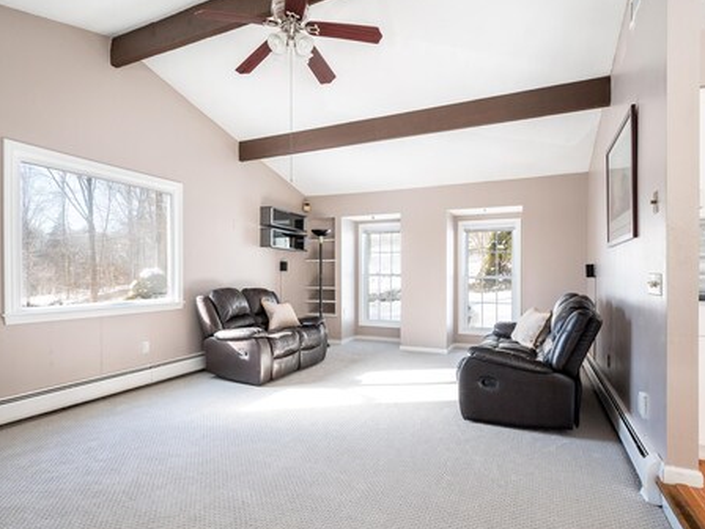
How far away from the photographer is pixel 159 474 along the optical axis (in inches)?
92.6

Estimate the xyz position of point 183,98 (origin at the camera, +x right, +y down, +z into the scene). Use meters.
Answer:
(-2.03, -1.97, 5.03)

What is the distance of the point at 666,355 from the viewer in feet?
6.84

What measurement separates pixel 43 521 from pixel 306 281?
5770 millimetres

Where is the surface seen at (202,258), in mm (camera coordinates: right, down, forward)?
(-1919, -56, 5231)

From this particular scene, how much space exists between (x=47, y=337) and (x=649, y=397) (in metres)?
4.51

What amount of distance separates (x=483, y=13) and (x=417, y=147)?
2319 millimetres

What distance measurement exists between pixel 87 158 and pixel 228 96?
1753 millimetres

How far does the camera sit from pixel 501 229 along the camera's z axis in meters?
6.80

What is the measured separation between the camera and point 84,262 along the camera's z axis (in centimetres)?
388

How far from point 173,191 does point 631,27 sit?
14.5 ft

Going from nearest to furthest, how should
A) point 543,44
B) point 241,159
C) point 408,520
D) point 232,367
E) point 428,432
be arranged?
point 408,520, point 428,432, point 543,44, point 232,367, point 241,159

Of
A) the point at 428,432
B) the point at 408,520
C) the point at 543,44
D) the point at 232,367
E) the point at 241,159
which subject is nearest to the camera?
the point at 408,520

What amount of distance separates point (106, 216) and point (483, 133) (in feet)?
14.2

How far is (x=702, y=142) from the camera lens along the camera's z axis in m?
2.69

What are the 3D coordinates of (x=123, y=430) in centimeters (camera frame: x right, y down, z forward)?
(-177, 129, 307)

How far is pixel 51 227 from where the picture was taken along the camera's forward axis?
362 cm

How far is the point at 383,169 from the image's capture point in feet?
20.7

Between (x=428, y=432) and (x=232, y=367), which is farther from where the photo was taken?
(x=232, y=367)

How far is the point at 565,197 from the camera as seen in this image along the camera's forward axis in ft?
19.2

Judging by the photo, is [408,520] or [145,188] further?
[145,188]

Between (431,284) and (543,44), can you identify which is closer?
(543,44)

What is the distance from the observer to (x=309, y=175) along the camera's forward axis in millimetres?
6787
